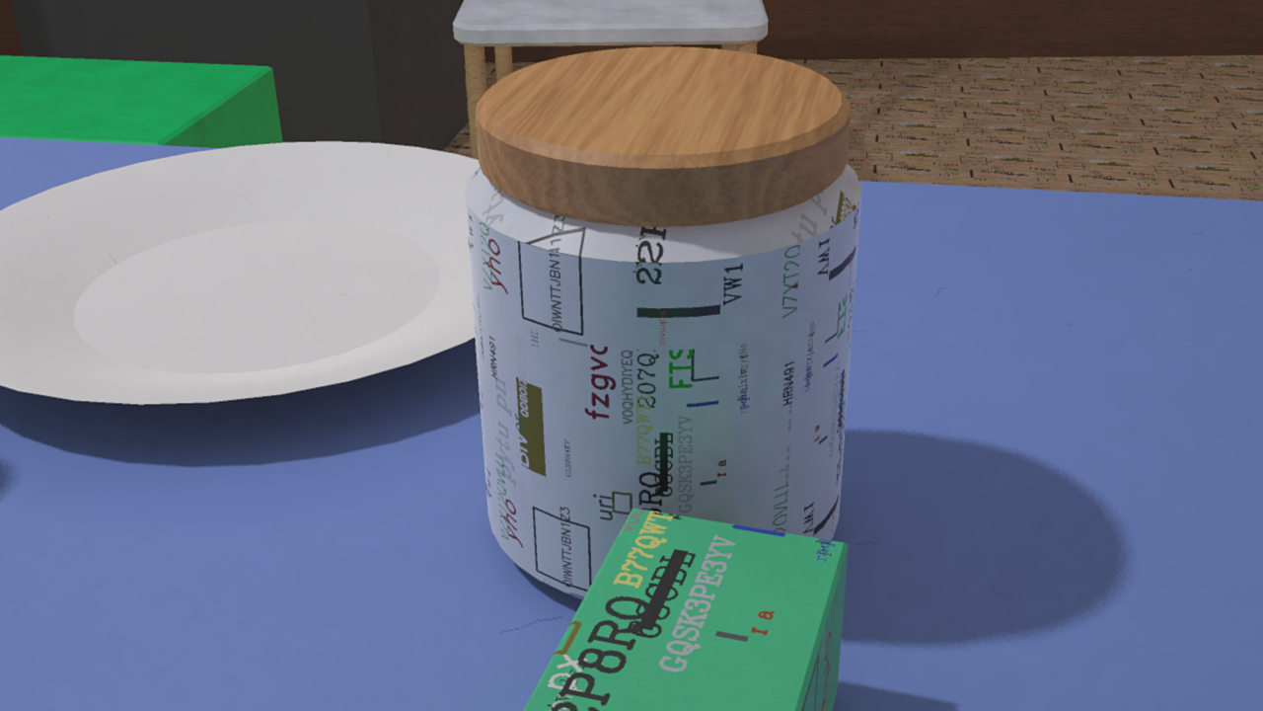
What is the depth value of the jar at (660, 298)? Measure in millimeters. Leave out the unit.
271

Depth ordering question: pixel (72, 461) in front of pixel (557, 635) relative to the camera? Answer yes or no.
no

How much farther than pixel (560, 198) is pixel (992, 590) from the camera? Measure in millimeters. Leave out the unit.
50

What's the length of the vector from the jar at (660, 298) to the plate at (236, 273)? Measure in millimeters. Leave out the unit.
250

How long would a straight line from pixel (992, 590) to pixel (740, 496) be? Measure in millimeters. Leave out the unit.
70

Depth to pixel (740, 496), please. Measure in millimeters. Leave out the unit.
296

